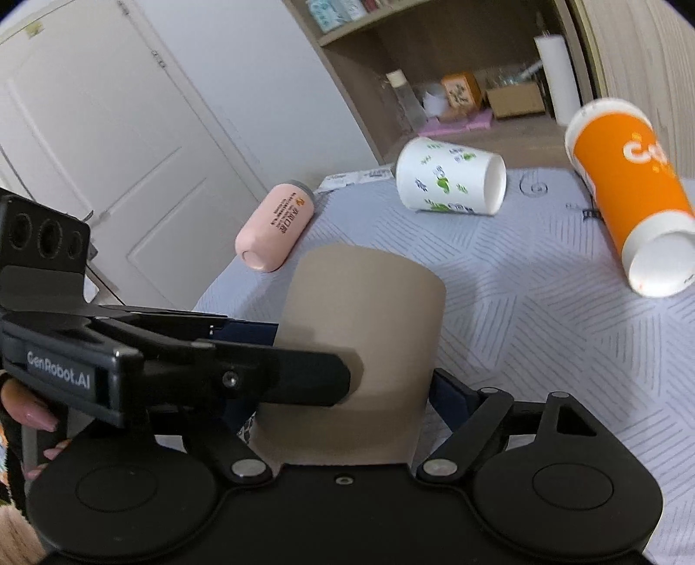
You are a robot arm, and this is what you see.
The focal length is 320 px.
Depth to point [616, 240], please. Answer in a sentence. By my estimate, point [616, 240] is 144 millimeters from the camera.
Depth to point [388, 294], please. Answer in a sentence. By my estimate, point [388, 294] is 113 millimeters from the camera.
Depth to point [496, 234], please. Answer in a sentence. By my estimate, point [496, 234] is 233 millimeters from the camera.
Depth to point [494, 239], please. Answer in a sentence. By my estimate, point [494, 239] is 230 millimeters from the camera.
Depth to point [174, 58], please. Answer in a sentence. By my estimate, point [174, 58] is 982 millimeters from the camera.
Depth to point [351, 253], please. Answer in a sentence. By my estimate, point [351, 253] is 123 millimeters from the camera.
Checking: how far is point [493, 155] from my camera right now? Answer in a sentence. The range from the camera to point [493, 155] is 220 millimeters.
